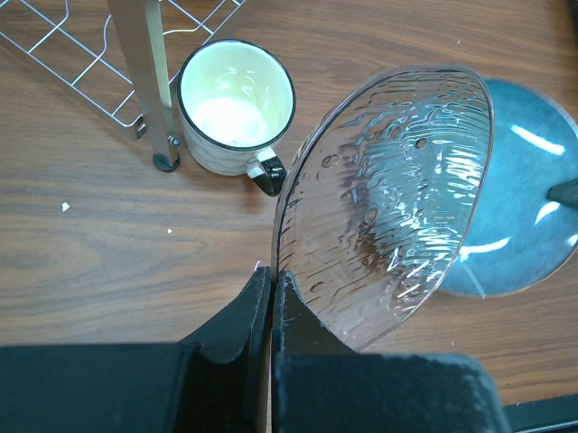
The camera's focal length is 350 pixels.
measured depth of the point at (57,93) = 312 mm
the point at (133,260) depth value = 306 mm
the point at (27,133) depth = 300 mm
the point at (237,183) distance to camera = 340 mm
the point at (115,297) camera distance = 298 mm
farther from camera (the point at (447,80) vs the point at (247,47)) = the point at (247,47)
Euclidean distance the point at (237,183) to the point at (247,47) = 123 mm
